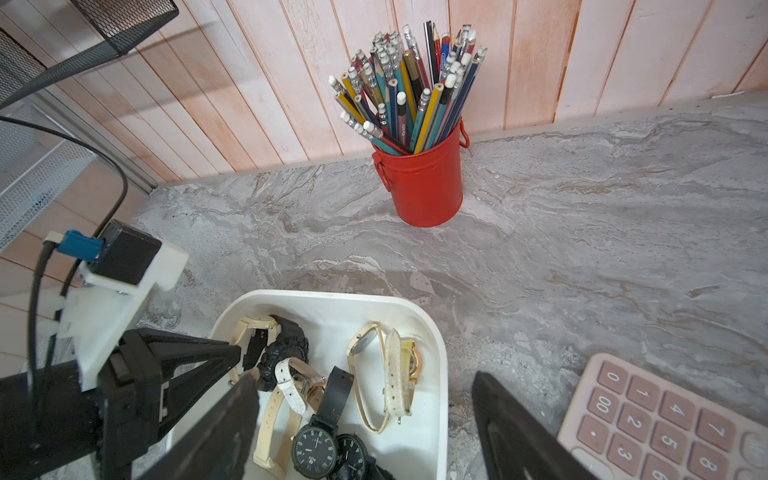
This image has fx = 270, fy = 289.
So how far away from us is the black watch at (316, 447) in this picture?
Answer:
23.5 centimetres.
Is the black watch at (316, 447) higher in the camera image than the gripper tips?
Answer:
No.
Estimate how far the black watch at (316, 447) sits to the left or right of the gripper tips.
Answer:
Left by 4.7 centimetres.
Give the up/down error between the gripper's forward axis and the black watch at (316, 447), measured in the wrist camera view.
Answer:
Down by 17.1 centimetres.
